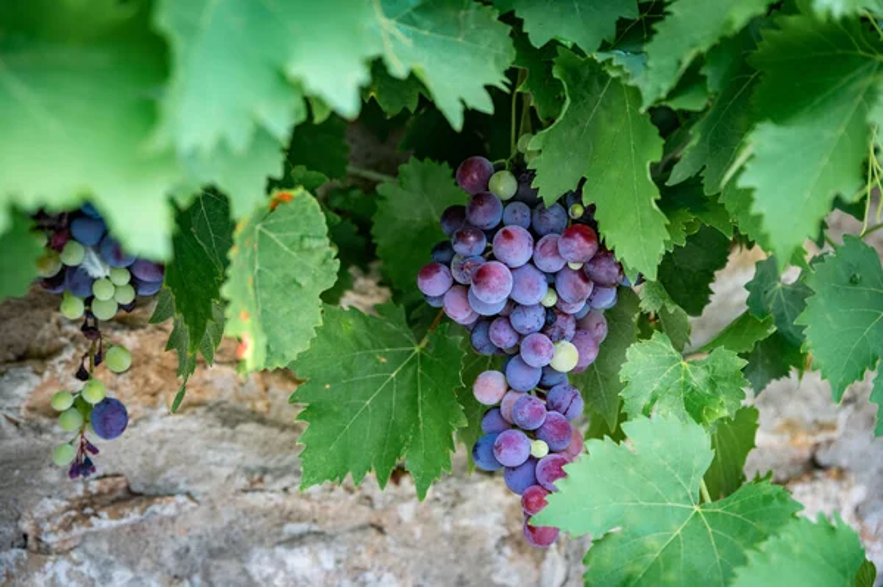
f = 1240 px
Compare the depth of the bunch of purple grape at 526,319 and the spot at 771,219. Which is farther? The bunch of purple grape at 526,319.
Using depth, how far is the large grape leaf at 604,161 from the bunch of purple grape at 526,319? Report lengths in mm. ~78 millimetres.
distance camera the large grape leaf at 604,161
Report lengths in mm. ~522 millimetres.
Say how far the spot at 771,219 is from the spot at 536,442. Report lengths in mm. ~153 millimetres.
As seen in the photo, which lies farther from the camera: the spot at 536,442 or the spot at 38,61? The spot at 536,442.
